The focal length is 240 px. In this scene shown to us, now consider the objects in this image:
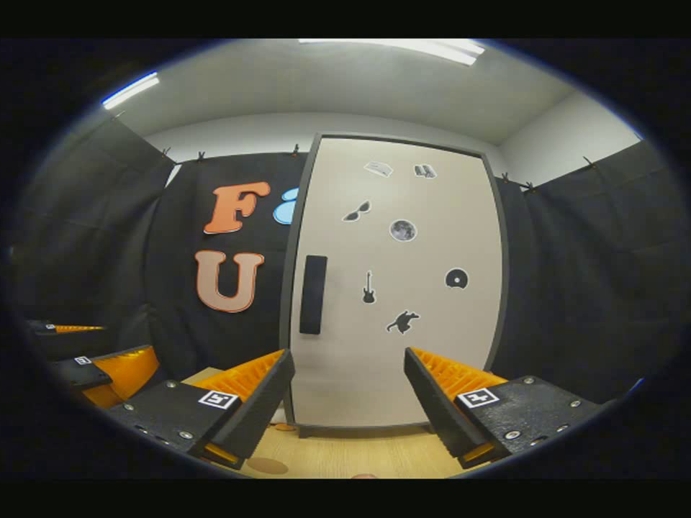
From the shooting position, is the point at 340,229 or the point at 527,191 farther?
the point at 527,191

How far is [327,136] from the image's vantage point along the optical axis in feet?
1.399

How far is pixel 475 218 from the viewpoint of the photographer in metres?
0.381

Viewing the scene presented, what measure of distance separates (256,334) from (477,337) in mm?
788

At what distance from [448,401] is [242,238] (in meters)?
0.955

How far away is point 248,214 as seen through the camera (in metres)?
0.901

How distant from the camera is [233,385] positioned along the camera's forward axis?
84mm

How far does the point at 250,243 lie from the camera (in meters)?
0.881

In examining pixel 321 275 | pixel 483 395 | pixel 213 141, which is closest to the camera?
pixel 483 395

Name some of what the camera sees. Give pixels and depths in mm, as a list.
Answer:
- tall flat cabinet door [396,288]: 352 mm
- dark bar handle [313,293]: 321 mm

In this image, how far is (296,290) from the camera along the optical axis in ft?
1.111

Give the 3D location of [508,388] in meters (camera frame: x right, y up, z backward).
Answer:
(0.066, -0.059, -0.061)

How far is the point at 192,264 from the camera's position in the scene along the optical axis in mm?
870

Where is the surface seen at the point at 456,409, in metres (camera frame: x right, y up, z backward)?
(0.043, -0.066, -0.063)

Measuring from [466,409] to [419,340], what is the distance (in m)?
0.300

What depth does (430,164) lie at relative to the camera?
1.326 ft

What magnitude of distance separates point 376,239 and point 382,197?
0.290ft
